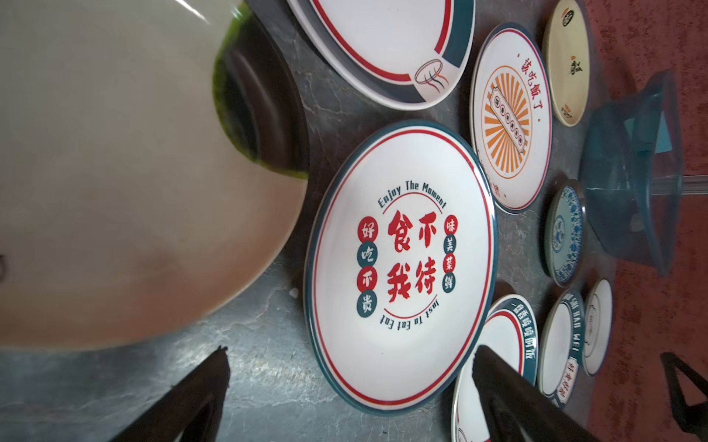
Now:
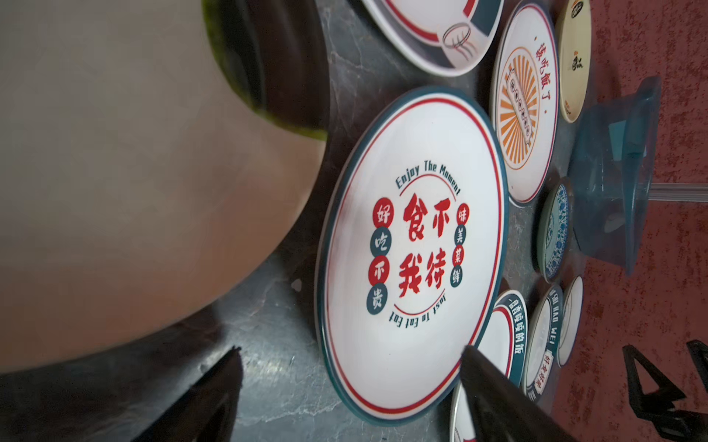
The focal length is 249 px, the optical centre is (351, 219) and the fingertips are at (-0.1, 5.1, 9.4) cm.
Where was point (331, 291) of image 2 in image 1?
[319, 298]
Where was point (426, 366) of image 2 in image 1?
[421, 364]
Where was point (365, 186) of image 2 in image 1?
[347, 208]
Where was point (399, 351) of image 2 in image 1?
[393, 350]
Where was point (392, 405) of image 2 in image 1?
[387, 398]
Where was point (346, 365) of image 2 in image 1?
[338, 362]
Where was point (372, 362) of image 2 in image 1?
[365, 360]
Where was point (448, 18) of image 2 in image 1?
[420, 59]
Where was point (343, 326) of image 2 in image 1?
[334, 328]
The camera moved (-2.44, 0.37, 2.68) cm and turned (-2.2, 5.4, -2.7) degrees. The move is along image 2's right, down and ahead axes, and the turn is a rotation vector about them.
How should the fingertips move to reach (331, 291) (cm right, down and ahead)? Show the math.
Match in image 1: (319, 298)
Lens distortion: small
With the camera's turn undone = (319, 298) rotated by (2.2, -5.4, 2.7) degrees = (292, 287)
Parallax in x = 292 − 331 = -39 px
Pixels from centre = 292 − 351 = -59 px
Depth = (focal length × move right − pixels from centre × move ahead) / parallax = (249 × (-2.44) − (-59) × 2.68) / (-39) = (-607.56 − (-158.12)) / (-39) = -449.44 / (-39) = 11.5 cm
Right of the camera ≈ -0.9 cm
Down from the camera ≈ 3.1 cm
Offset = (right, down, depth) − fingertips = (-0.9, 3.1, 11.5) − (-0.1, 5.1, 9.4) = (-0.8, -2.0, 2.1) cm
Between the fingers? no
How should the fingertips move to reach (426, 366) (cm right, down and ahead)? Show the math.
Match in image 1: (421, 364)
Lens distortion: small
With the camera's turn undone = (421, 364) rotated by (2.2, -5.4, 2.7) degrees = (389, 351)
Parallax in x = 389 − 426 = -37 px
Pixels from centre = 389 − 351 = 38 px
Depth = (focal length × move right − pixels from centre × move ahead) / parallax = (249 × (-2.44) − 38 × 2.68) / (-37) = (-607.56 − 101.84) / (-37) = -709.4 / (-37) = 19.2 cm
Right of the camera ≈ 5.8 cm
Down from the camera ≈ 10.6 cm
Offset = (right, down, depth) − fingertips = (5.8, 10.6, 19.2) − (-0.1, 5.1, 9.4) = (5.9, 5.5, 9.8) cm
Between the fingers? no
